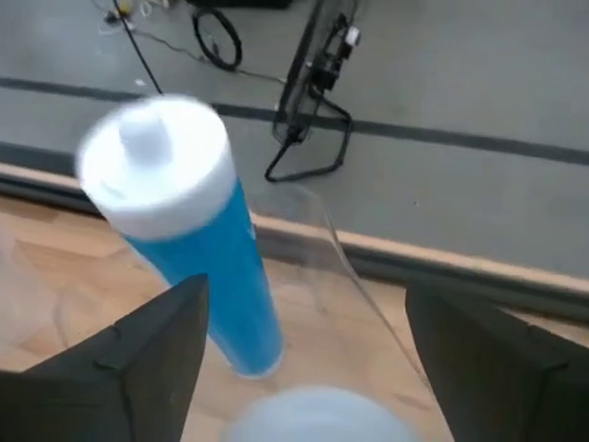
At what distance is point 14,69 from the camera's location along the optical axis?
204.8 cm

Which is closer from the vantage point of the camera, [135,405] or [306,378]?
[135,405]

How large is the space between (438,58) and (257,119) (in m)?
0.866

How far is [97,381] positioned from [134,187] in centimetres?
7.6

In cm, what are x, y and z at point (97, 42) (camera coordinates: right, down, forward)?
(-107.7, -97.5, 210.6)

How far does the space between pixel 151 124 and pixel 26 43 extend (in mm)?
2720

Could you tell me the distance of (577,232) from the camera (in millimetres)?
1294

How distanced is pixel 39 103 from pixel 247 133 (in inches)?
43.03

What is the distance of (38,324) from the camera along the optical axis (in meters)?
0.323

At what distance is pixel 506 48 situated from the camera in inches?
71.27

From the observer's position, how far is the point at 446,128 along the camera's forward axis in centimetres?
157.8

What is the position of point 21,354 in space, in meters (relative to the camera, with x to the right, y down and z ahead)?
(-0.227, 0.111, 0.314)

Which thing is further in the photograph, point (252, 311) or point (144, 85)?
point (144, 85)

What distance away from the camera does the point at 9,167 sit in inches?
16.73

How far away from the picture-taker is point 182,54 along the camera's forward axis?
197.8 cm

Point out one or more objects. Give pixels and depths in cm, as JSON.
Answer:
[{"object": "white cap", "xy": [320, 416], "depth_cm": 27.8}]

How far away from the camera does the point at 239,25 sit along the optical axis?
2.074m
